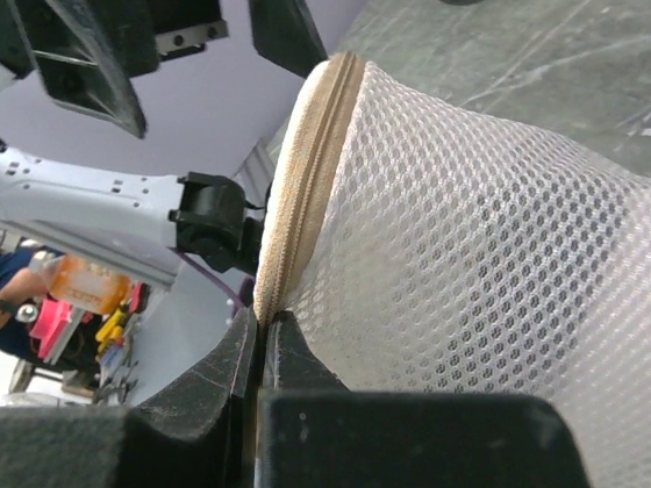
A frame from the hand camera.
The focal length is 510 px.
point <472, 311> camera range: 15.1 centimeters
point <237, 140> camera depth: 82.2 centimeters
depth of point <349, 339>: 14.8 centimeters
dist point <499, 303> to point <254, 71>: 68.8 centimeters
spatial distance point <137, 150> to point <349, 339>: 72.2 centimeters
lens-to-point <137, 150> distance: 77.8 centimeters
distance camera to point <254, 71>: 76.1 centimeters
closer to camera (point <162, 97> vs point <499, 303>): Point <499, 303>
